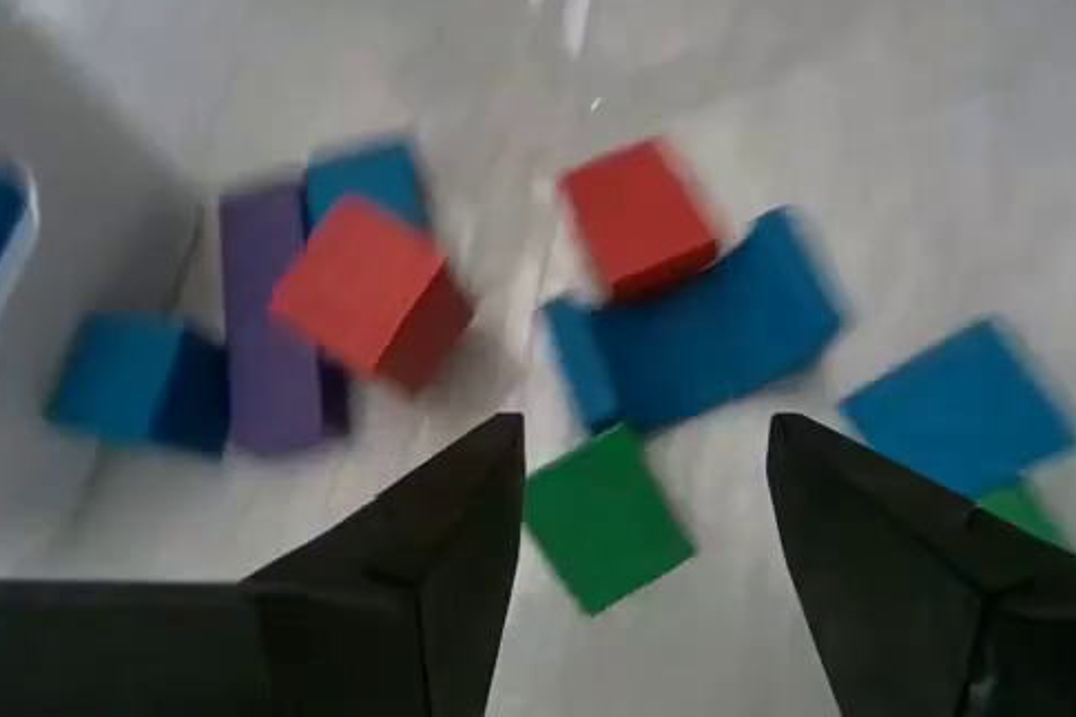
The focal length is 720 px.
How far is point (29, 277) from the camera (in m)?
0.159
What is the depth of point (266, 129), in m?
0.226
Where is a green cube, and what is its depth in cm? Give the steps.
Position in the image: (603, 518)
Endpoints: (543, 555), (660, 487)
Size in pixels = √((660 - 543)² + (555 - 487)²) = 135 px
Actual size ≈ 2.9 cm
Depth = focal length · actual size / size in pixels = 720 · 2.9 / 135 = 15.5 cm
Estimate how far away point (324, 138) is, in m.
0.222
